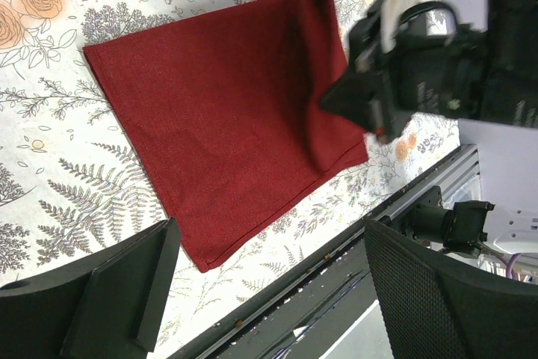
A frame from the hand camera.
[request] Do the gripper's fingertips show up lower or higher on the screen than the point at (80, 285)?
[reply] Higher
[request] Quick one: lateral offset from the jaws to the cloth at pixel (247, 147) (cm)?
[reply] Left by 2.9 cm
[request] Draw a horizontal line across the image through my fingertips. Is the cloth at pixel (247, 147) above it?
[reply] Yes
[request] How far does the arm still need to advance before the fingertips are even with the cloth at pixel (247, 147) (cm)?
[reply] Around 19.3 cm
